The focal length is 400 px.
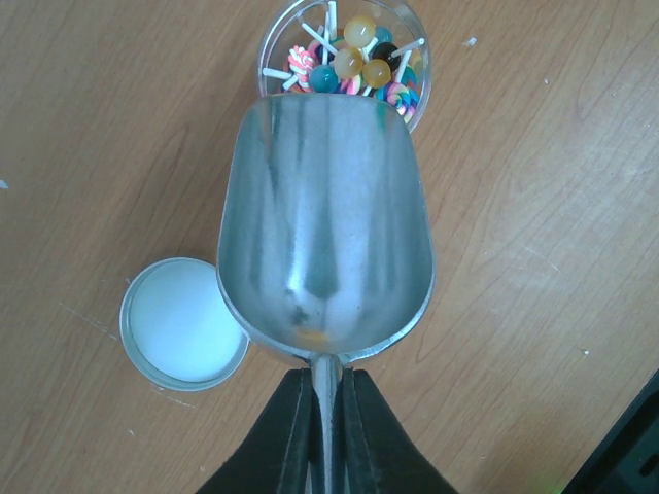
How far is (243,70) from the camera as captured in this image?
24.8cm

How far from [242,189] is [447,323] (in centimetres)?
17.8

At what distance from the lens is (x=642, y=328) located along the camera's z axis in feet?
0.788

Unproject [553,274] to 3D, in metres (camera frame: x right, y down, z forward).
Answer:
(0.138, 0.015, 0.242)

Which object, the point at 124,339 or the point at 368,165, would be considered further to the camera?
the point at 124,339

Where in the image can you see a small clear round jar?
[346, 57]

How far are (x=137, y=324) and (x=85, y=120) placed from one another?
0.448 ft

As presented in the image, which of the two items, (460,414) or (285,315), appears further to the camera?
(460,414)

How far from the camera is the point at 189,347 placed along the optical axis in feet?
0.862

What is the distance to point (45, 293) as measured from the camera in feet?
0.885

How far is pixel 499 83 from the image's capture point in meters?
0.236

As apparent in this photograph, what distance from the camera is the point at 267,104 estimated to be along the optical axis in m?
0.130

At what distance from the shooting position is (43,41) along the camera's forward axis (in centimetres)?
25.6

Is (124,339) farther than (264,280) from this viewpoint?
Yes

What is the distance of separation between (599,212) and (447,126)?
10.4 centimetres

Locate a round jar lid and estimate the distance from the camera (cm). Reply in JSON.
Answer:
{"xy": [182, 323], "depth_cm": 26.1}

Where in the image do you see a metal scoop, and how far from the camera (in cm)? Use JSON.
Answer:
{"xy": [325, 227], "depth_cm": 11.4}

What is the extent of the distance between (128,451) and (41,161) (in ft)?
0.669

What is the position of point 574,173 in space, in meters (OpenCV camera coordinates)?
(0.147, -0.045, 0.237)

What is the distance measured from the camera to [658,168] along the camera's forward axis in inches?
9.16
